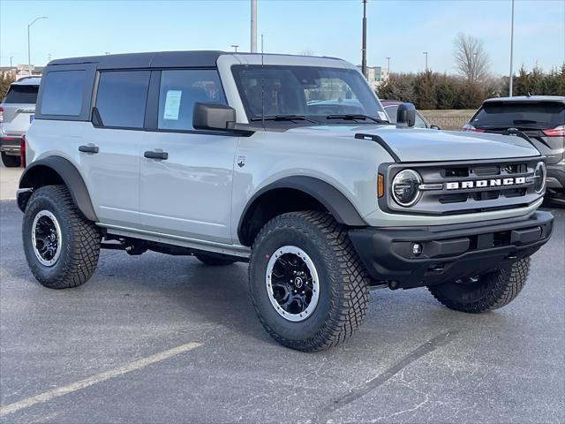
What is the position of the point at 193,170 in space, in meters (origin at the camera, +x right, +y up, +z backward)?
(-0.64, 0.30, -5.66)

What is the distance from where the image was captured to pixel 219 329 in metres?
5.69

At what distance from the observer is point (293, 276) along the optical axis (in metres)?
5.14

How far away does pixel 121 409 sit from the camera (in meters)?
4.16

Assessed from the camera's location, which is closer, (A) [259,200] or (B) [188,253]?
(A) [259,200]

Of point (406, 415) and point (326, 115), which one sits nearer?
point (406, 415)

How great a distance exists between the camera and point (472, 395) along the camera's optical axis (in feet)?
14.3

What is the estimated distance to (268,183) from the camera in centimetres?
518

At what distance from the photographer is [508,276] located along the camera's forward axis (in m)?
5.76

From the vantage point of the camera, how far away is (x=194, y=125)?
210 inches

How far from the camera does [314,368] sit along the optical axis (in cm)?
480

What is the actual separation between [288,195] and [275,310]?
2.55 ft

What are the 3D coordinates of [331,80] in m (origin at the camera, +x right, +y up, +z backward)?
(0.39, 1.04, -6.23)

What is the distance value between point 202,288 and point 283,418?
308 cm

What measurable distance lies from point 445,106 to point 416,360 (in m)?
45.7

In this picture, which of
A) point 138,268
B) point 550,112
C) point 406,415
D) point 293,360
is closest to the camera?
point 406,415

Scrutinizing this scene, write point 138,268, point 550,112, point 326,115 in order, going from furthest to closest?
point 550,112, point 138,268, point 326,115

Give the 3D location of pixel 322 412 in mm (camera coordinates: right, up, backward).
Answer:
(210, -1045, -4109)

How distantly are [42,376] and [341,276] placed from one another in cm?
189

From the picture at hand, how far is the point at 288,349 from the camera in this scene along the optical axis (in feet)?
17.0

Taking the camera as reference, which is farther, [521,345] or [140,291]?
[140,291]

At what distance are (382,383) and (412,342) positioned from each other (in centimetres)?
89

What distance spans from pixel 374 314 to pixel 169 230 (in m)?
1.70
